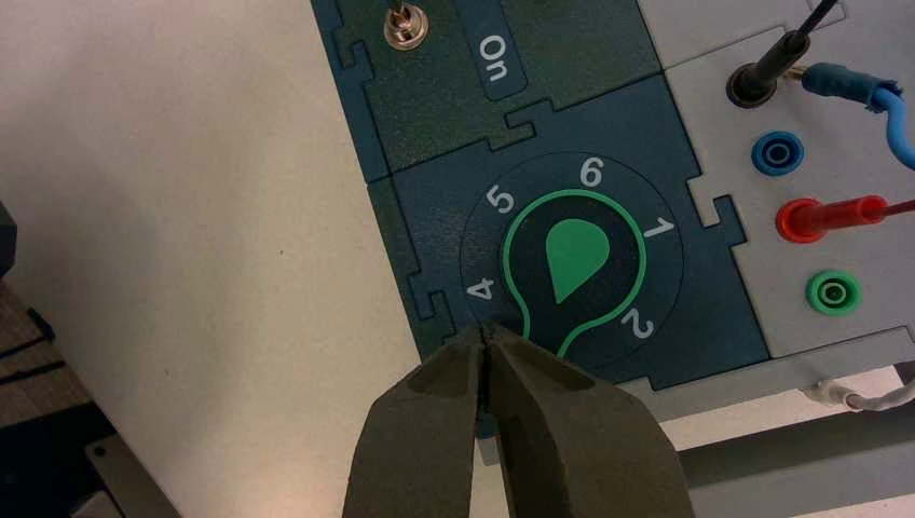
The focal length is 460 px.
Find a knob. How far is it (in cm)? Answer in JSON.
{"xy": [576, 261], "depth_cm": 13.4}
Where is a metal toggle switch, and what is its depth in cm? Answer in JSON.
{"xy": [405, 24], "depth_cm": 16.4}
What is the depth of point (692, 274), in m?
0.146
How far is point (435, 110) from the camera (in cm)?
16.4
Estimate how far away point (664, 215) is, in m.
0.148
